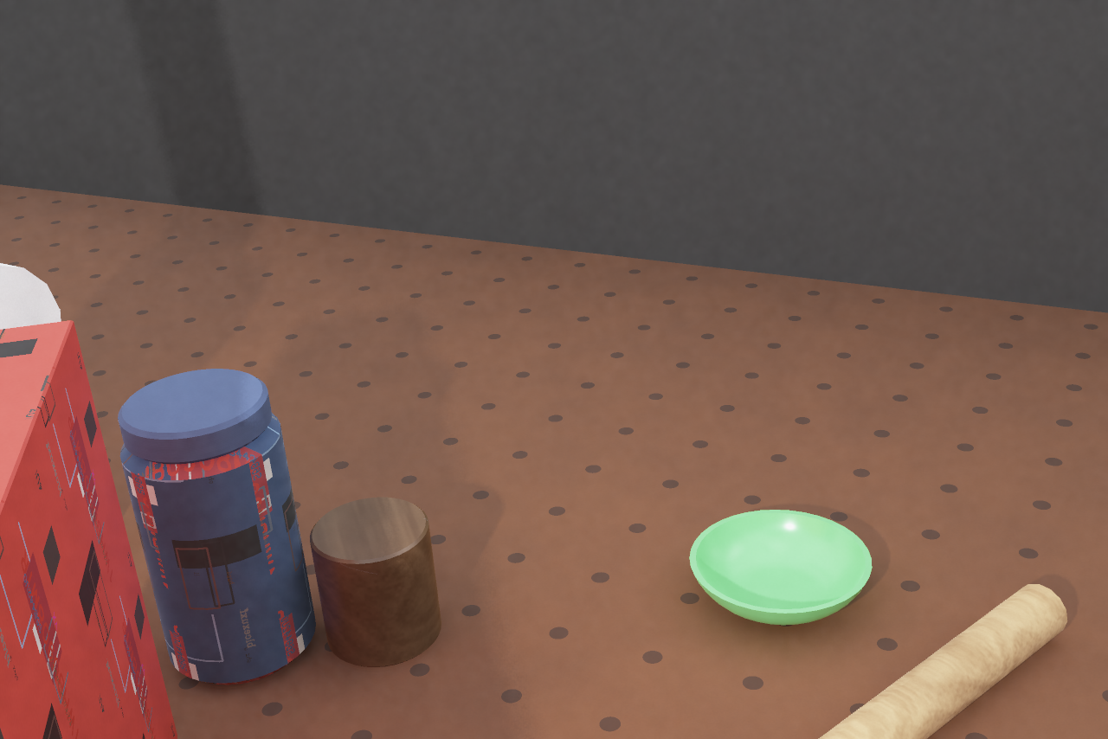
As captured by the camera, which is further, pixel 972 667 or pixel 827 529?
pixel 827 529

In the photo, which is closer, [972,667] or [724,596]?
[972,667]

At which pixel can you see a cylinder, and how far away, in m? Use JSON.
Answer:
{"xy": [376, 581], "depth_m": 0.571}

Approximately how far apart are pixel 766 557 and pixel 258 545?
251 millimetres

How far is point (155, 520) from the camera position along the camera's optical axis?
547 mm

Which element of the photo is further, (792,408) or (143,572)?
(792,408)

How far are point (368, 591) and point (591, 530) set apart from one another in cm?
15.3

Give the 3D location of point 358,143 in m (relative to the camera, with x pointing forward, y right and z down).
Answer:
(1.110, -0.169, -0.196)

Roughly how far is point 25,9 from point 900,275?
85.1 cm

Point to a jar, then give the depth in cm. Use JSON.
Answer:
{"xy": [217, 524], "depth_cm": 54.5}

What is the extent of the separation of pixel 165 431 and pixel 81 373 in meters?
0.064

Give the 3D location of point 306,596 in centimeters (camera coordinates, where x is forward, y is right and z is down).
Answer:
(59.9, -11.5, 10.6)

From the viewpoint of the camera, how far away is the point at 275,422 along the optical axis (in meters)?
0.570

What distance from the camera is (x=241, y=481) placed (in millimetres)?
543

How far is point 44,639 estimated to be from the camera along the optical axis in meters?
0.376

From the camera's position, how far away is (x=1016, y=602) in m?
0.565

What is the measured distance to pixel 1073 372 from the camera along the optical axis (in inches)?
31.91

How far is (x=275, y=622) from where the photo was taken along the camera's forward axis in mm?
578

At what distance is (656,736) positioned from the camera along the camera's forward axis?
1.773ft
